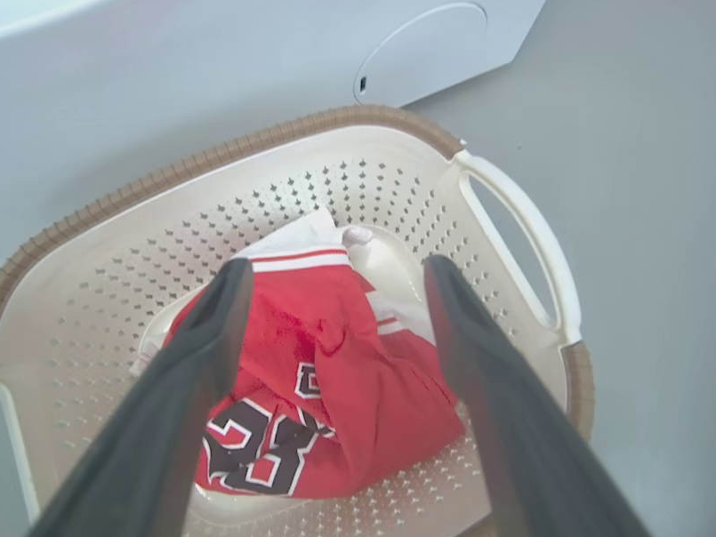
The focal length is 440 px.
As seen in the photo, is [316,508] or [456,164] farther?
[316,508]

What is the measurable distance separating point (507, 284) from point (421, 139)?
10.0cm

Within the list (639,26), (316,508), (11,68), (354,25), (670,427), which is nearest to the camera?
(11,68)

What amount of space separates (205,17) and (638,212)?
1.316ft

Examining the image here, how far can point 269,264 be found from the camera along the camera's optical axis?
30.0cm

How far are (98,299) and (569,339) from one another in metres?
0.306

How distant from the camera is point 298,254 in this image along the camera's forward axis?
306 millimetres

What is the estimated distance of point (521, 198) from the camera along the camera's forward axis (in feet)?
0.733

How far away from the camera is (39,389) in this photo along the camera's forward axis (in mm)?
265

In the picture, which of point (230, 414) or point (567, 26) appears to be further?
point (567, 26)

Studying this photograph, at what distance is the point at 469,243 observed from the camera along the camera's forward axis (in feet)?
0.924

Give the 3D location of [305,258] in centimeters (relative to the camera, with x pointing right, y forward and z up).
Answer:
(-3.6, 30.2, 0.7)

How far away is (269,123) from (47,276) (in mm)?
183

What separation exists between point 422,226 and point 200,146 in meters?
0.177

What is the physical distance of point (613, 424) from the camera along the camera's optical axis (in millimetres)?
373

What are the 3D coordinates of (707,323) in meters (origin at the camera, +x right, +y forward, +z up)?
(0.309, 0.388, -0.049)

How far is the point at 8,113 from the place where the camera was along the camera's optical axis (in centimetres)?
21.7

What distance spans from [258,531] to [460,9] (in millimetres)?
397

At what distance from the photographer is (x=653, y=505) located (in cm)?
36.1

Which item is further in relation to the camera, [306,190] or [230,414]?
[306,190]

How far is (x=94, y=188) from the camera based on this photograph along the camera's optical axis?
12.30 inches

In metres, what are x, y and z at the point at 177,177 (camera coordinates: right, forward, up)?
(-0.109, 0.258, 0.055)

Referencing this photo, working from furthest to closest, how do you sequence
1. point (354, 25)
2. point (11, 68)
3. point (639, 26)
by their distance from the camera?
point (639, 26) → point (354, 25) → point (11, 68)
